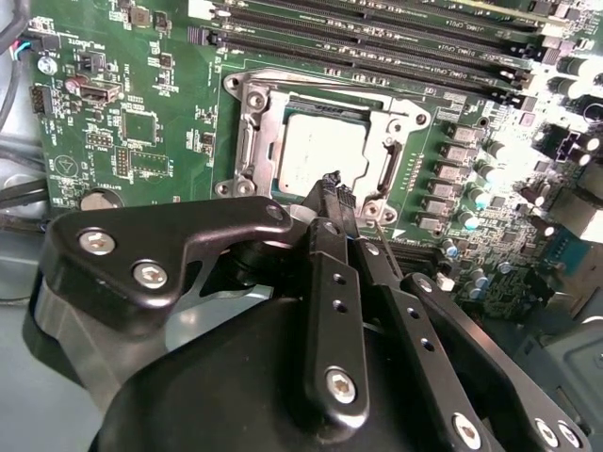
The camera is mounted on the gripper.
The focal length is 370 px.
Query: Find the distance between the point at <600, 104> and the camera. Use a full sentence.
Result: The point at <600, 104> is at a depth of 17.6 cm.
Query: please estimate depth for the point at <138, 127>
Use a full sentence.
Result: Looking through the camera, the point at <138, 127> is about 18.9 cm away.
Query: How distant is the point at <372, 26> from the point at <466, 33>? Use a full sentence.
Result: The 3D distance between the point at <466, 33> and the point at <372, 26> comes to 4.3 cm.
